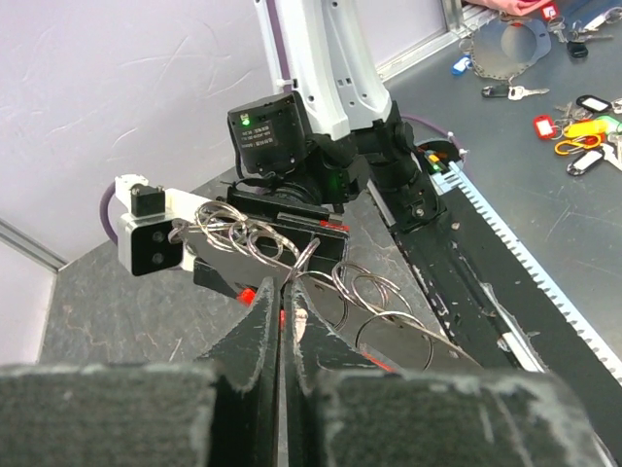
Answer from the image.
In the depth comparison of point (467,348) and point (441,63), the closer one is point (467,348).
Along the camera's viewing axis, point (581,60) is 65.0 centimetres out.
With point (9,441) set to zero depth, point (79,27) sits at 63.6 centimetres.
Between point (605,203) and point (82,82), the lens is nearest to point (605,203).
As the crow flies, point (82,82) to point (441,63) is 65.3 centimetres.
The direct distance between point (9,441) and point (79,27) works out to 81.1 centimetres.
